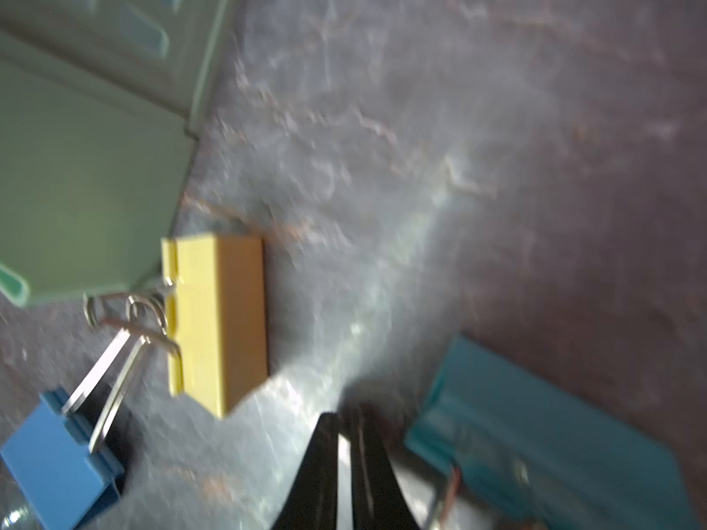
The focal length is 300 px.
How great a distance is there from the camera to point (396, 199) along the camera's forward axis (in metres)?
0.091

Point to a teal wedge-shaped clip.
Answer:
[518, 436]

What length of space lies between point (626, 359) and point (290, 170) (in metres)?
0.106

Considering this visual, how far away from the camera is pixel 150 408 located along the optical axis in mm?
129

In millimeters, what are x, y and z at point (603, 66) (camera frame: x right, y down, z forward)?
(61, -45, 74)

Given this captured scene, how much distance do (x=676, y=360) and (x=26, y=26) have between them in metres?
0.180

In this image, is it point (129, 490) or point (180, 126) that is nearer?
point (180, 126)

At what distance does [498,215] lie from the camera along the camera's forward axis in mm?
83

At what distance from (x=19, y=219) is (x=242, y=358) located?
7.7cm

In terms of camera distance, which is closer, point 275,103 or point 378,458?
point 378,458

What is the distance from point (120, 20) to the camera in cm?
9.0

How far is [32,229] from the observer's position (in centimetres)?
8.8

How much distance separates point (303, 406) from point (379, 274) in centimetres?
5.2

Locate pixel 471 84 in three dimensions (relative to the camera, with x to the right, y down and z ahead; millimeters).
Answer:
(32, -46, 83)

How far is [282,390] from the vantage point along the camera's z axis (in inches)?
4.23

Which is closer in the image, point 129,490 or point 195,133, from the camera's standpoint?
point 195,133

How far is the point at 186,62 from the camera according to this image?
11.1cm

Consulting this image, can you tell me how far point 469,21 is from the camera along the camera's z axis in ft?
0.270
